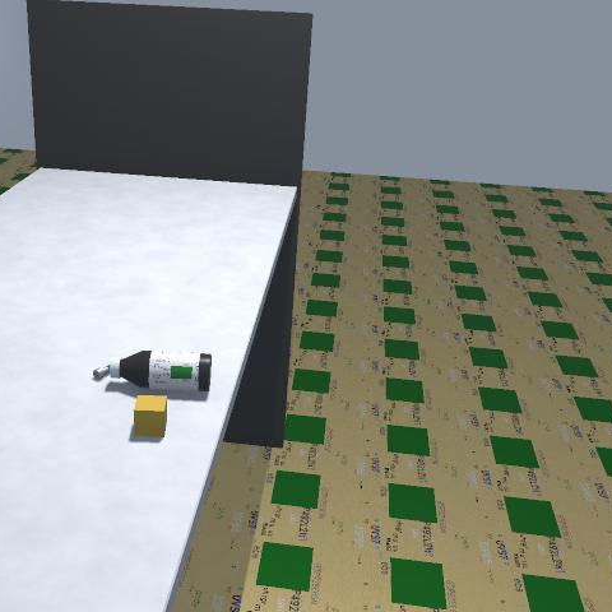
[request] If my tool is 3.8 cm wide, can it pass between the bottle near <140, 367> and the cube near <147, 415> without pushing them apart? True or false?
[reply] true
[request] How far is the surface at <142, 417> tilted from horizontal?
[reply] about 89°
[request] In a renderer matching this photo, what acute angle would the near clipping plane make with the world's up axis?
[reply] about 23°
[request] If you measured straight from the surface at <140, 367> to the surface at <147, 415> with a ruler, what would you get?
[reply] about 11.4 cm
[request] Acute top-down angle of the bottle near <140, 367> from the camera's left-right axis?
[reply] about 2°
